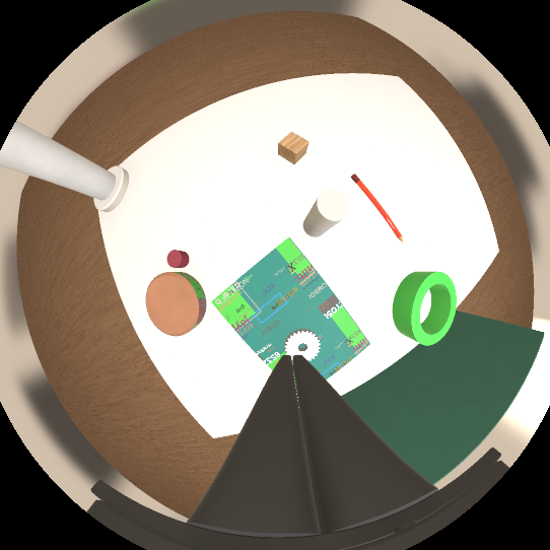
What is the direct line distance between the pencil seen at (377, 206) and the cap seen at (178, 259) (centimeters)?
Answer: About 28.7 cm.
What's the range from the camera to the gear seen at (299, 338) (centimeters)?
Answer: About 20.8 cm.
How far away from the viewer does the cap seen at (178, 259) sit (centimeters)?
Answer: About 22.1 cm.
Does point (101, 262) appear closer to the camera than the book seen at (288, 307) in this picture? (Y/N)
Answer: N.
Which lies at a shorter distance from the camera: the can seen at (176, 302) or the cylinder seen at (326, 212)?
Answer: The cylinder.
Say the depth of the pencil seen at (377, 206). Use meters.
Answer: About 0.234 m.
